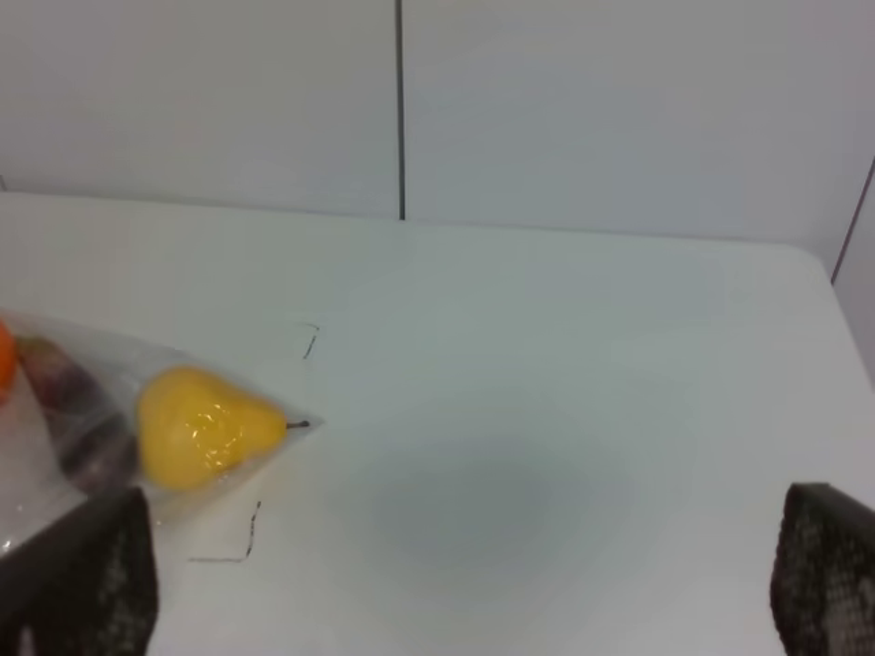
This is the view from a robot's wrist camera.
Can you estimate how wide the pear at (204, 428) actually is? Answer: 7.7 centimeters
